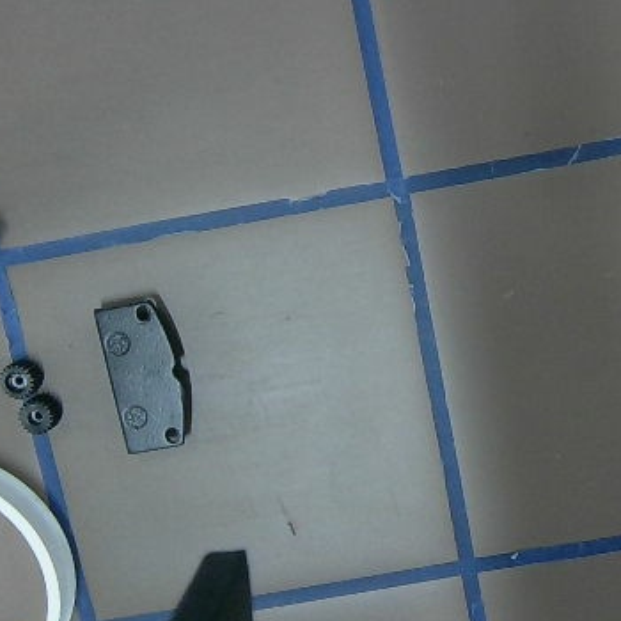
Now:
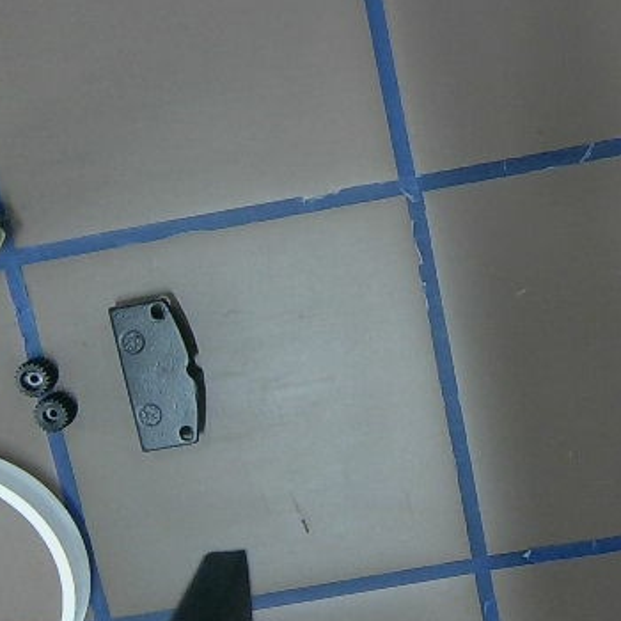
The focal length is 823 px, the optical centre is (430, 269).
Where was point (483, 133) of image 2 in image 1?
[470, 135]
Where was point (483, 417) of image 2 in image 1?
[470, 419]
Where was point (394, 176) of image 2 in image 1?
[381, 178]
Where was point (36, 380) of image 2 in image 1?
[21, 382]
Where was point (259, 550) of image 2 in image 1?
[246, 553]
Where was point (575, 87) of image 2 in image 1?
[563, 89]
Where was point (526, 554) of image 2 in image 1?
[513, 556]
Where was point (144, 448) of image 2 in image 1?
[130, 450]
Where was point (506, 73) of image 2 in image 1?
[494, 75]
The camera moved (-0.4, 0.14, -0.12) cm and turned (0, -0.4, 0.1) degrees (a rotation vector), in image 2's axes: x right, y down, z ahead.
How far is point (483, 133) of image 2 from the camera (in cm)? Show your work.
In image 1: (470, 135)
Lens distortion: small
Without the rotation = (470, 135) rotated by (0, 0.4, -0.1) degrees = (476, 135)
Shift in x = 476 − 483 = -7 px, too small to triangulate
Depth ≈ 47.2 cm
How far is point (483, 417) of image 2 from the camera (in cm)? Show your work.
In image 1: (470, 419)
Lens distortion: small
Without the rotation = (470, 419) rotated by (0, 0.4, -0.1) degrees = (476, 419)
Shift in x = 476 − 483 = -7 px, too small to triangulate
Depth ≈ 49.9 cm
